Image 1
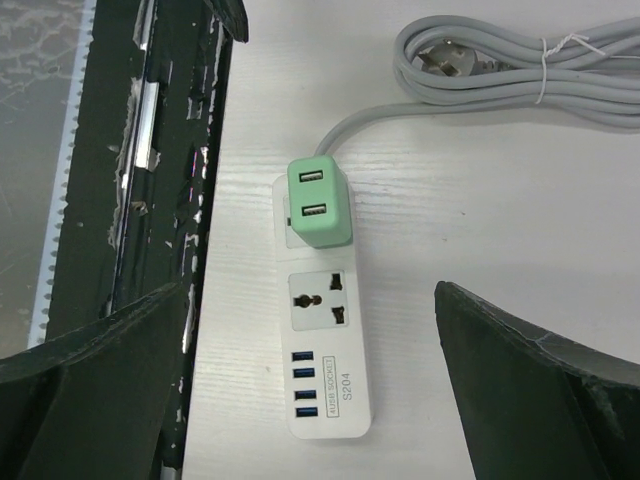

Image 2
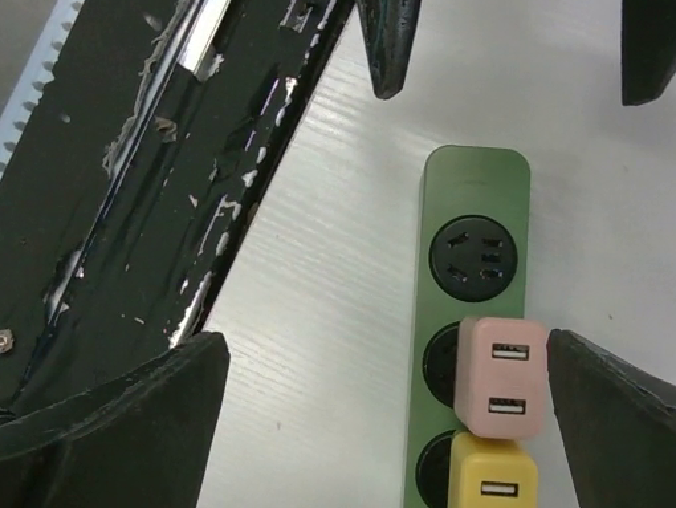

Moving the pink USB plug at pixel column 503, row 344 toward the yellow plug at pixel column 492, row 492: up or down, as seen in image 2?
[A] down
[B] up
A
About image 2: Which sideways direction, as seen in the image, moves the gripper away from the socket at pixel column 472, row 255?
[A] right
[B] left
B
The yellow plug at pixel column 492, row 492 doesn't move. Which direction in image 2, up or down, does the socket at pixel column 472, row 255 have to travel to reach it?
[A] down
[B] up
A
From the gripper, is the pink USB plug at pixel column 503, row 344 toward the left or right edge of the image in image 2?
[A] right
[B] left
A
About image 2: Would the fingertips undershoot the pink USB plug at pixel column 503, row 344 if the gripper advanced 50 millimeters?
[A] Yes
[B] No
B
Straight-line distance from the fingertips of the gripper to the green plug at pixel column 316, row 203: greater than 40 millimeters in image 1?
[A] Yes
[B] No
A
